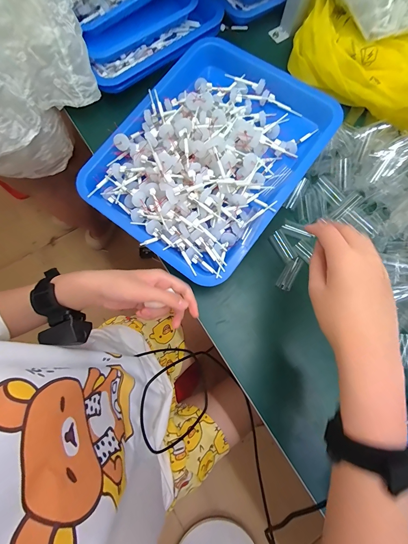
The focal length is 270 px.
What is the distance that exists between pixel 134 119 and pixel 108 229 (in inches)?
30.48

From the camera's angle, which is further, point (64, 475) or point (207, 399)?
point (207, 399)

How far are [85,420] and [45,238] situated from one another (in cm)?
108.1

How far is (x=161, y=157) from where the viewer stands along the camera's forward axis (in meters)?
0.339

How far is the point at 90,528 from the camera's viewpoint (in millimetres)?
235

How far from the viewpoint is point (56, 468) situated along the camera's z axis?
24.5 centimetres

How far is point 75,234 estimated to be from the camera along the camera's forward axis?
3.803 feet

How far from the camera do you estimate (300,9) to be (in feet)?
1.547

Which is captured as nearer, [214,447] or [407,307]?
[407,307]

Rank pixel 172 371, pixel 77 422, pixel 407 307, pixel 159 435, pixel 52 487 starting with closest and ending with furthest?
pixel 52 487, pixel 77 422, pixel 407 307, pixel 159 435, pixel 172 371

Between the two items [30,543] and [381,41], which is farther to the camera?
[381,41]

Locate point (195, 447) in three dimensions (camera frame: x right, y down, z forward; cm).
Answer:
(-1.6, 34.4, 52.0)

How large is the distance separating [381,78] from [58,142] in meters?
0.556

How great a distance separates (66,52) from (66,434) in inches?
19.32

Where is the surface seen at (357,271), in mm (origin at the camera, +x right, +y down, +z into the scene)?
(129, 0, 223)

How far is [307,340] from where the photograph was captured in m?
0.410

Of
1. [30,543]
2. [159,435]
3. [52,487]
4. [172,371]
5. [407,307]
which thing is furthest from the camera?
[172,371]

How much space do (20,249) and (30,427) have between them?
1173 mm

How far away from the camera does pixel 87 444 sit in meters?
0.300

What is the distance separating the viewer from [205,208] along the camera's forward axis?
1.156 ft

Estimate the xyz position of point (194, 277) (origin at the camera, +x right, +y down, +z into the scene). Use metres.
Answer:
(-0.012, 0.007, 0.348)

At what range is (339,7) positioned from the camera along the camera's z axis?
17.76 inches

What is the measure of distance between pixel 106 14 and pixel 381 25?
427mm
